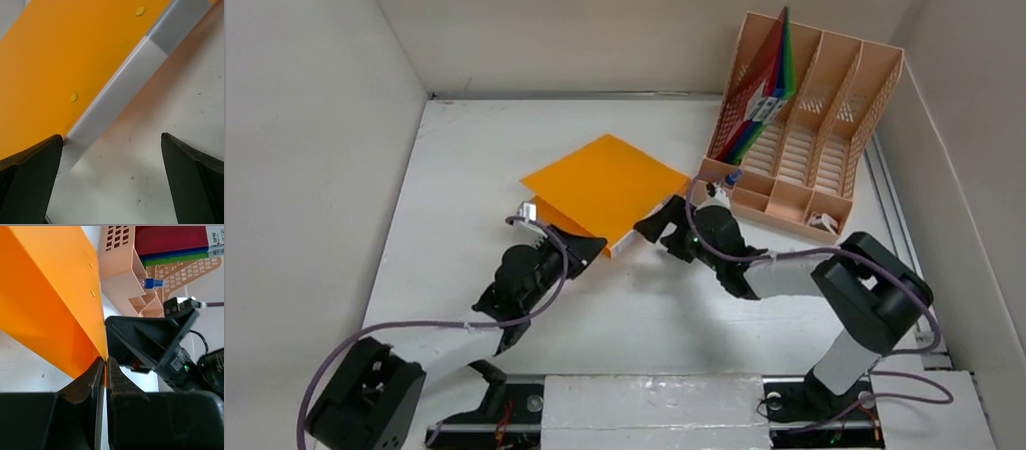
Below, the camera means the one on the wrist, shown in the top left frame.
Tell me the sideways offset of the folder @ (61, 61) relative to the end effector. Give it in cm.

Left 5.1 centimetres

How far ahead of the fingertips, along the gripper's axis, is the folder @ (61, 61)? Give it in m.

~0.077 metres

